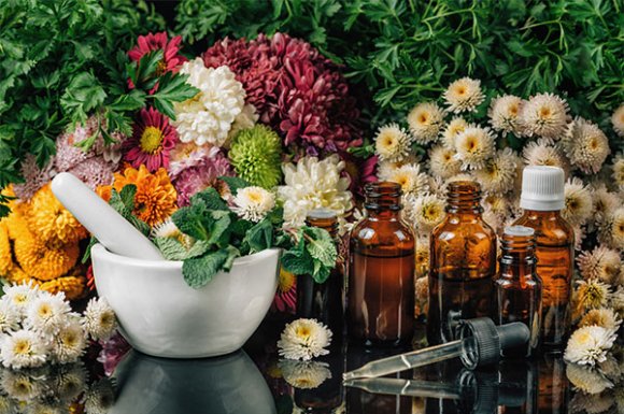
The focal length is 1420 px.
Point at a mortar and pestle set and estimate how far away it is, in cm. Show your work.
Position in the image: (166, 287)
Endpoints: (52, 188), (250, 334)
Size in pixels = sqrt((250 - 52)^2 + (334 - 188)^2) = 246 px
Physical size: about 11.8 cm
Distance = focal length * physical size / size in pixels = 1420 * 11.8 / 246 = 68.1 cm
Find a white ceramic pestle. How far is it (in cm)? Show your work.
Position in the image: (102, 219)
Endpoints: (54, 179), (164, 259)
Size in pixels = sqrt((164 - 54)^2 + (259 - 179)^2) = 136 px
Physical size: about 6.6 cm
Distance = focal length * physical size / size in pixels = 1420 * 6.6 / 136 = 68.9 cm
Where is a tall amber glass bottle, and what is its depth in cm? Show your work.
Position in the image: (551, 247)
Endpoints: (540, 166), (559, 346)
Size in pixels = sqrt((559 - 540)^2 + (346 - 166)^2) = 181 px
Physical size: about 9.2 cm
Distance = focal length * physical size / size in pixels = 1420 * 9.2 / 181 = 72.2 cm
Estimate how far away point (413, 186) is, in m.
0.772
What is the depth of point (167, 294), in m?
0.668
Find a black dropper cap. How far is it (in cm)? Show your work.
Position in the image: (488, 340)
Endpoints: (464, 347), (528, 329)
Size in pixels = sqrt((528 - 464)^2 + (347 - 329)^2) = 66 px
Physical size: about 3.2 cm
Distance = focal length * physical size / size in pixels = 1420 * 3.2 / 66 = 68.8 cm
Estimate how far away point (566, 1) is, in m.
0.787
